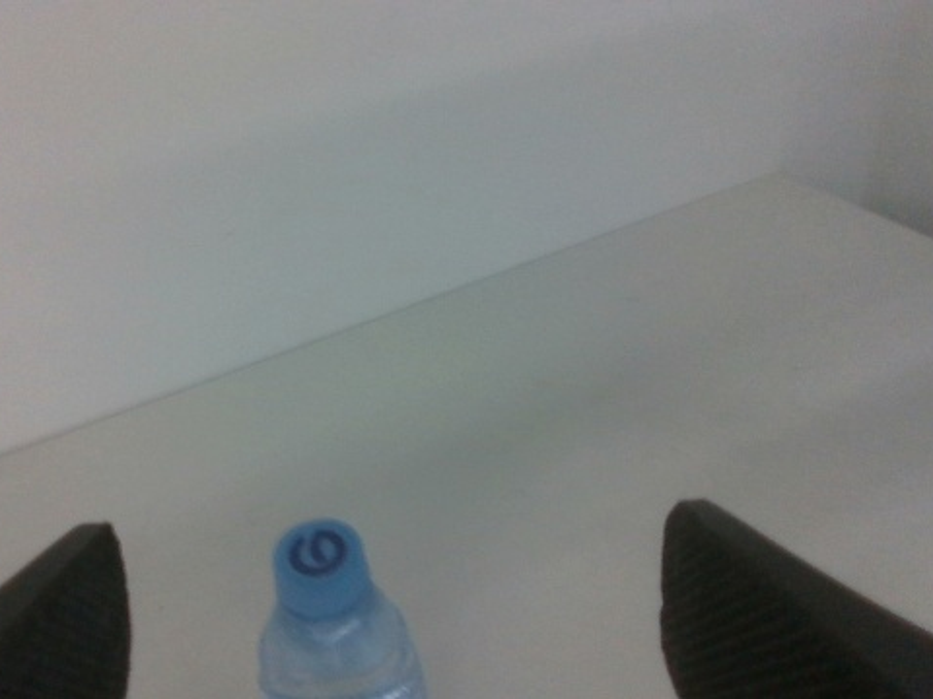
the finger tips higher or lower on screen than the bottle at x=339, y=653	Higher
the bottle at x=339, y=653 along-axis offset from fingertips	129 mm
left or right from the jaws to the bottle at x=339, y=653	Left
